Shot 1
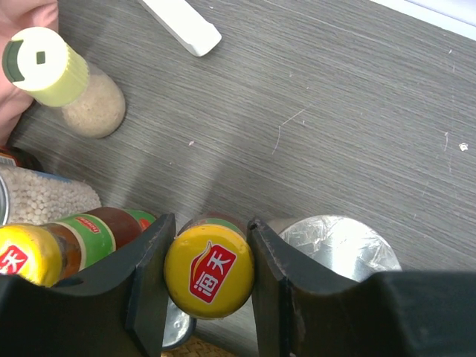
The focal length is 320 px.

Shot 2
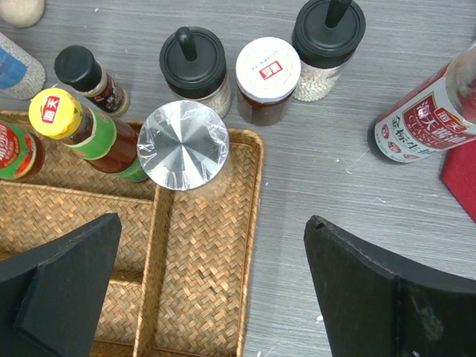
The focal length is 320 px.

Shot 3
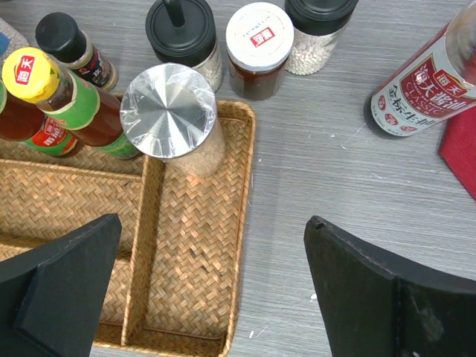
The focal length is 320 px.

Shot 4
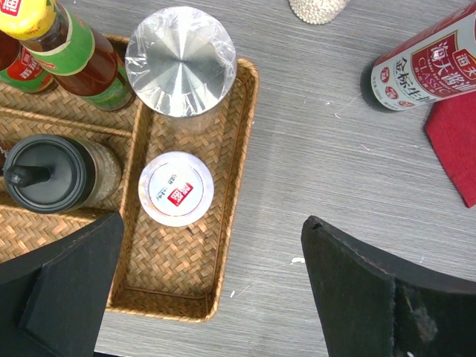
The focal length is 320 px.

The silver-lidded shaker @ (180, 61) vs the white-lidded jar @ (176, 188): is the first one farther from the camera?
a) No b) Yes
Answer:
a)
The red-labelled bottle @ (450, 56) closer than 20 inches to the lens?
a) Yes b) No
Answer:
a)
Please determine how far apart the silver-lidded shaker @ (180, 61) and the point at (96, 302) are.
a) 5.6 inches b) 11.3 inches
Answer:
a)
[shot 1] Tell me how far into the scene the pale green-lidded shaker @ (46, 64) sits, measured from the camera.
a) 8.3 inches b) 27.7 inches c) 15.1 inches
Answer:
a)
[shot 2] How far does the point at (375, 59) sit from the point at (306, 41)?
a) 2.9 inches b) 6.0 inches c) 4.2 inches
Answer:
b)
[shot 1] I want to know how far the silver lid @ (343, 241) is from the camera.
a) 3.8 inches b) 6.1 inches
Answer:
b)
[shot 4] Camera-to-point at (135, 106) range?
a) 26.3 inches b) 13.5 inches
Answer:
b)
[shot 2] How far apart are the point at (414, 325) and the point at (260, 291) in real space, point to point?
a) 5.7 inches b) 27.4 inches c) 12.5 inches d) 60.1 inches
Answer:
c)
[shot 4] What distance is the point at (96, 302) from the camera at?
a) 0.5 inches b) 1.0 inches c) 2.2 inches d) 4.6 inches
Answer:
d)
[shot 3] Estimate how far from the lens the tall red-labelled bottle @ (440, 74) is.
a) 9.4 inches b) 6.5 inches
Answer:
a)
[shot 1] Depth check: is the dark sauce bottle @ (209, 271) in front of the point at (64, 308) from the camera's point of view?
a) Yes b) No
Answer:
b)
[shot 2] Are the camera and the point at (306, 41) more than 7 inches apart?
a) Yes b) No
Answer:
a)
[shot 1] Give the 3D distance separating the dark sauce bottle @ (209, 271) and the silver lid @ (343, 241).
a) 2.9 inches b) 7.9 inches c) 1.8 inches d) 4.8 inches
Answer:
a)
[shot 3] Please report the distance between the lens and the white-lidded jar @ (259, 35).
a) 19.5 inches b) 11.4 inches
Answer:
b)
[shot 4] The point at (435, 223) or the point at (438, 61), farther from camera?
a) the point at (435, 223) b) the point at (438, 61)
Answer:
a)
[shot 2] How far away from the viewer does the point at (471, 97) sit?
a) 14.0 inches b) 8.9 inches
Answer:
b)
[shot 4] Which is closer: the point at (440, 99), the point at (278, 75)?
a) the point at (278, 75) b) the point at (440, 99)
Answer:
b)
